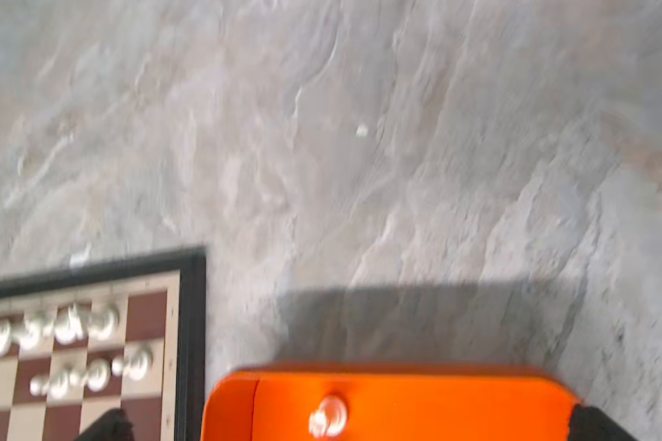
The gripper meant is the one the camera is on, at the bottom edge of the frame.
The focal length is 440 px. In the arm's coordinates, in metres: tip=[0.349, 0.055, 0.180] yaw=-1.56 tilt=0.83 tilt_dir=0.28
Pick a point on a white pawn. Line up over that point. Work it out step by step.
White pawn: at (327, 419)
Going straight down, the gripper lands at: (416, 382)
Offset right in the image ≈ -0.057 m
Offset up in the image ≈ -0.022 m
Image right, in the arm's axes = (cos(yaw), sin(yaw)) = (cos(-1.56), sin(-1.56)) = (0.011, -1.000)
Image up, in the arm's axes = (-sin(yaw), cos(yaw)) = (1.000, 0.011)
Move = offset right * image right + offset up * image up = -0.057 * (0.011, -1.000) + (-0.022) * (1.000, 0.011) = (-0.023, 0.057) m
Target = tip + move = (0.349, 0.055) + (-0.023, 0.057) = (0.326, 0.112) m
Length of the move = sqrt((-0.023)^2 + 0.057^2) = 0.061 m
Lined up to begin with (within 0.02 m)? 0.061 >= 0.02, so no
